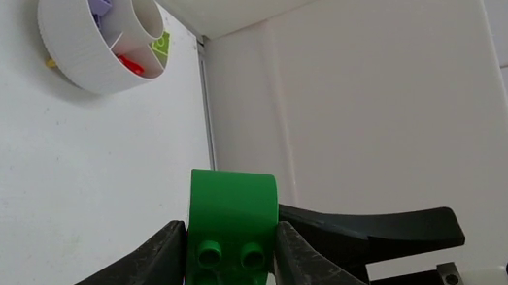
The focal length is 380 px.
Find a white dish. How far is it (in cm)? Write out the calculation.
Position in the image: (75, 61)
Edges: (50, 54), (155, 2)
Size in pixels = sqrt((155 - 50)^2 + (54 - 2)^2) = 117 px
True size: about 14.1 cm
Depth = focal length * true size / size in pixels = 380 * 14.1 / 117 = 45.8 cm
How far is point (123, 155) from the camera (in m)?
0.542
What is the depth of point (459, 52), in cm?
69.1
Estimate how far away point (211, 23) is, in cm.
85.8
